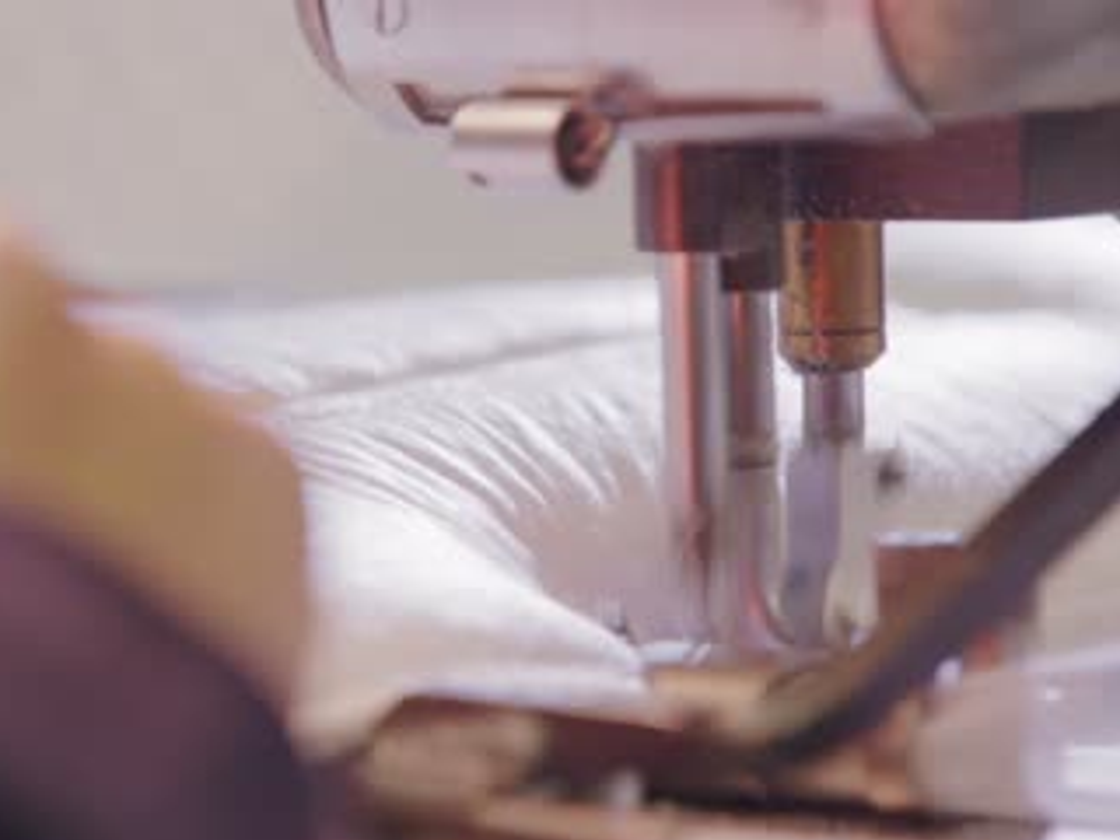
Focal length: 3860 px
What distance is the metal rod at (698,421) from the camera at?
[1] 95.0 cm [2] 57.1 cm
[2]
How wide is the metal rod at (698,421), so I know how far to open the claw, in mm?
9 mm.
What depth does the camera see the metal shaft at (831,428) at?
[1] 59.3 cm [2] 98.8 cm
[1]
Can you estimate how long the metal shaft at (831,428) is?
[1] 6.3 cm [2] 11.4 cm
[1]
